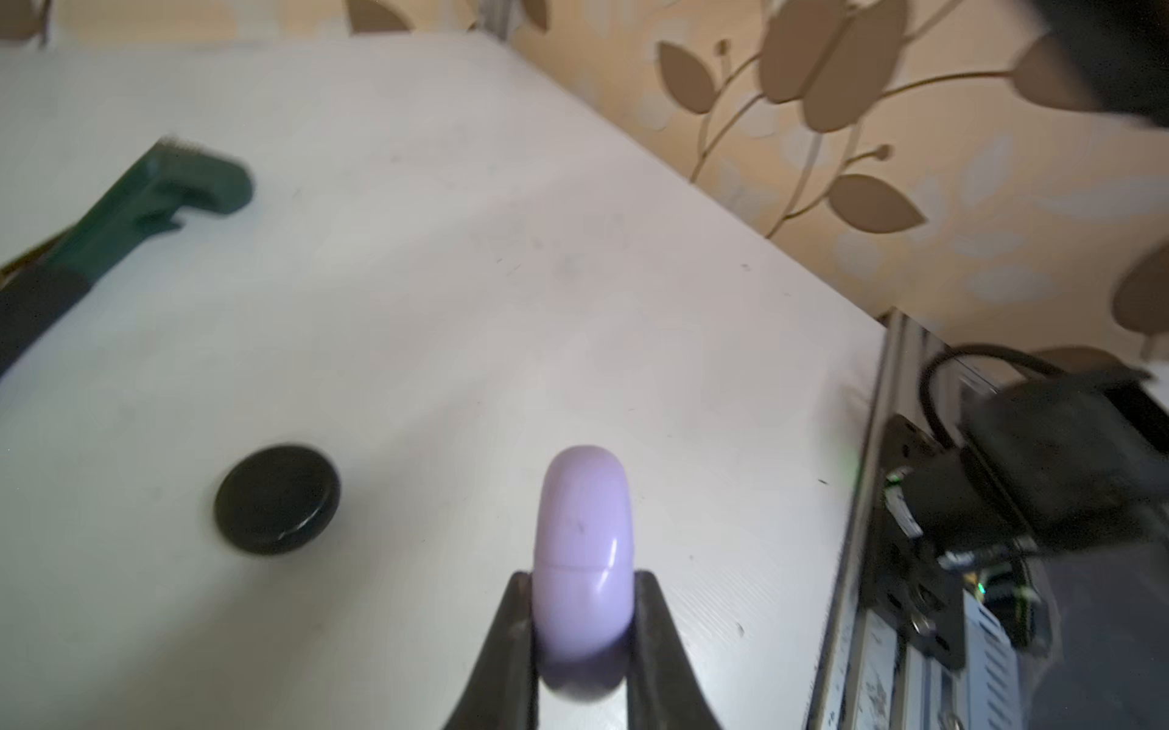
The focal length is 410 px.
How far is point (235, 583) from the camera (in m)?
0.183
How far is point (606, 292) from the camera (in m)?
0.374
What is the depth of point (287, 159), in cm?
34.5
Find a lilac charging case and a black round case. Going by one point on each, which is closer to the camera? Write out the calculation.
Lilac charging case: pixel (581, 557), depth ≈ 7.6 cm
Black round case: pixel (277, 499), depth ≈ 19.0 cm
Comparison: 7.6 < 19.0
Closer to the camera: lilac charging case
